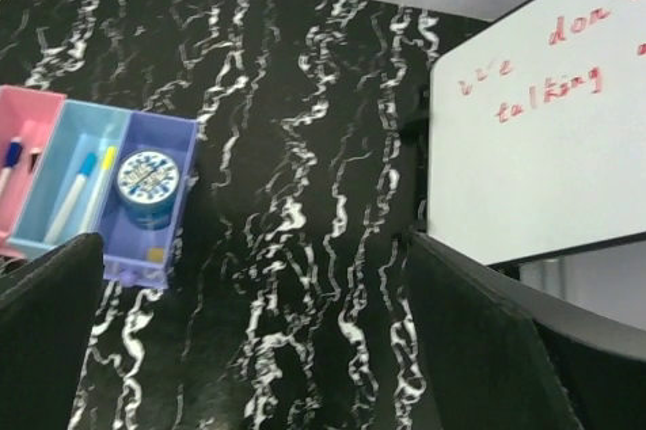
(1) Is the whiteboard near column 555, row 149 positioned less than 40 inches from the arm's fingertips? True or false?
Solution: True
